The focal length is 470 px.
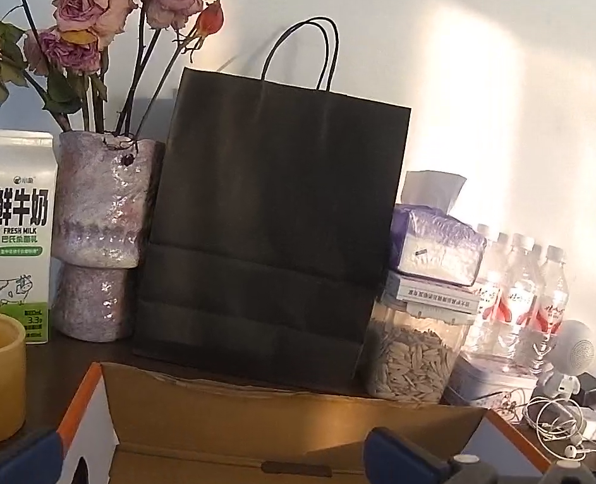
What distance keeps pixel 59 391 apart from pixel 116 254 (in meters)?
0.168

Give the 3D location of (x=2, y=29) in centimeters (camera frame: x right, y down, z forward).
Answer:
(-31.0, -25.5, 41.3)

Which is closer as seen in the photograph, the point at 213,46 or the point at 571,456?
the point at 571,456

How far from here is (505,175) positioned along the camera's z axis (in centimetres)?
63.0

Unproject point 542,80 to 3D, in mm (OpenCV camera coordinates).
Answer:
(377, -254, 619)

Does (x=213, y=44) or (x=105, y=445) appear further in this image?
(x=213, y=44)

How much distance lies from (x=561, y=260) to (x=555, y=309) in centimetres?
7.1

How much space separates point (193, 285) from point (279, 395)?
0.214m

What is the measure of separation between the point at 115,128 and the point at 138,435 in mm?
322

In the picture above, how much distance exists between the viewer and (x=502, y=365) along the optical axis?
0.556m

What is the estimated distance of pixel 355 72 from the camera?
23.53 inches

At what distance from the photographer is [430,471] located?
0.099 meters

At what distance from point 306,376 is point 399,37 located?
459mm

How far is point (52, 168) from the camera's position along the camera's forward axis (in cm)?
44.1

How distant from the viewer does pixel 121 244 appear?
1.608 ft

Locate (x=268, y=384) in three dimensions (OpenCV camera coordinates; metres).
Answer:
(-0.031, 0.158, 0.508)

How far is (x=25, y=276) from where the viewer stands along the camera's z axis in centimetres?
43.8

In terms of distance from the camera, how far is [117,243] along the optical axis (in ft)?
1.600

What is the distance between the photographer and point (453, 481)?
8.5cm

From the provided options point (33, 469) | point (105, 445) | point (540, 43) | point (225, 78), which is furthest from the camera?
point (540, 43)

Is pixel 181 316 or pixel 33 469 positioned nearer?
pixel 33 469

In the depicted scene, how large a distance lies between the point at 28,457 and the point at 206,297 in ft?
1.365

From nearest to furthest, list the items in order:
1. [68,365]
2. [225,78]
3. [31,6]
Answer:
[68,365] → [225,78] → [31,6]
